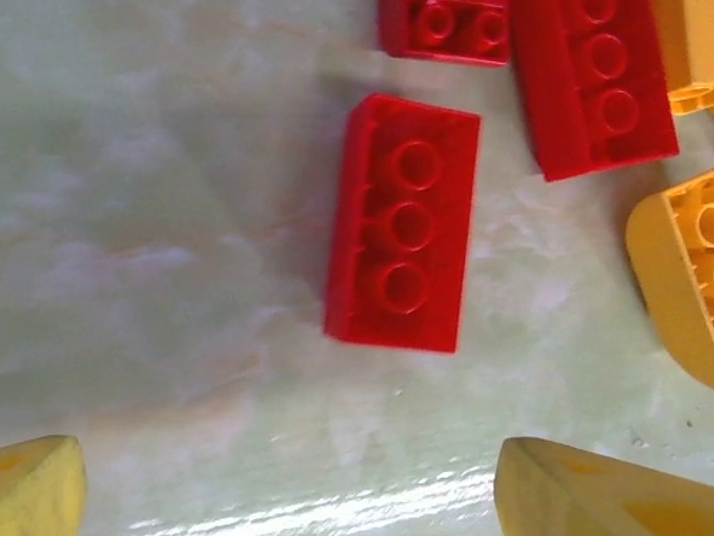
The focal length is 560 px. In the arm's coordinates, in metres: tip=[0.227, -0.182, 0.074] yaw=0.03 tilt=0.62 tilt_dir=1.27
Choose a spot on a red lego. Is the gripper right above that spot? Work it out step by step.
Red lego: pixel (400, 222)
Where the gripper would land: (240, 377)
Offset right in the image ≈ 0.039 m
Offset up in the image ≈ 0.042 m
Image right, in the arm's axes = (cos(yaw), sin(yaw)) = (cos(0.03), sin(0.03)) = (1.000, 0.030)
Image up, in the arm's axes = (-sin(yaw), cos(yaw)) = (-0.030, 1.000)
Move = offset right × image right + offset up × image up = 0.039 × (1.000, 0.030) + 0.042 × (-0.030, 1.000) = (0.038, 0.043) m
Goal = tip + move = (0.227, -0.182) + (0.038, 0.043) = (0.265, -0.139) m
Length of the move = √(0.038² + 0.043²) = 0.057 m
Lined up (within 0.02 m)? 0.057 ≥ 0.02, so no
